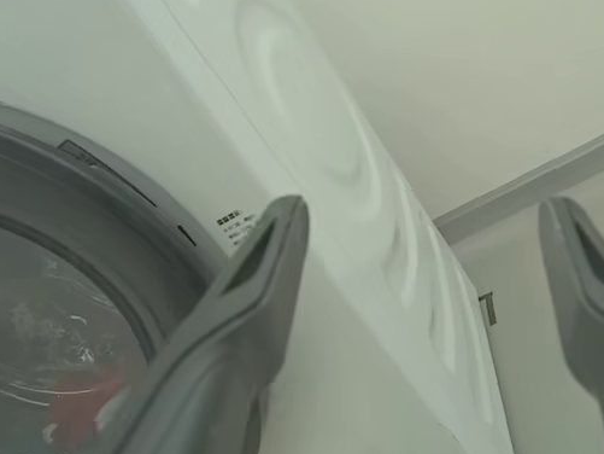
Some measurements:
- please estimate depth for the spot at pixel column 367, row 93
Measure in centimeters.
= 98.4
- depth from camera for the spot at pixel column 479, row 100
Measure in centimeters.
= 96.7
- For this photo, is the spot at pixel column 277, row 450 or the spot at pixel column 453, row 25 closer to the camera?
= spot at pixel column 277, row 450
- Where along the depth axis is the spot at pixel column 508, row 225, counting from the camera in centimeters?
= 108.1
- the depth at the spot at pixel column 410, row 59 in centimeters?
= 95.0
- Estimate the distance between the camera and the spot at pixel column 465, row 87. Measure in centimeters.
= 96.0
